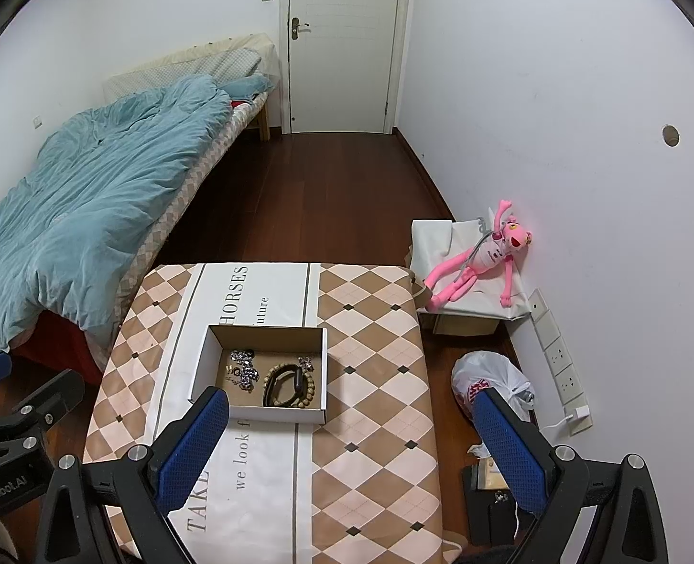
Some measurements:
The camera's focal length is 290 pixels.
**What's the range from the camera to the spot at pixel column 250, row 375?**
about 41.5 centimetres

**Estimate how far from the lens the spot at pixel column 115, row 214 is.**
about 51.3 centimetres

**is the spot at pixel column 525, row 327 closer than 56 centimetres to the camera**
nope

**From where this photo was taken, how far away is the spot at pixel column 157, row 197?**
about 65.6 centimetres

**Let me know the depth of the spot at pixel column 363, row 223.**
about 143.3 centimetres

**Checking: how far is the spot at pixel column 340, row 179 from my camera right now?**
about 172.5 centimetres

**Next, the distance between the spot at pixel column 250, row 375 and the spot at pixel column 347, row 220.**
about 113.4 centimetres

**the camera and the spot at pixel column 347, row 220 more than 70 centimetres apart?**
yep

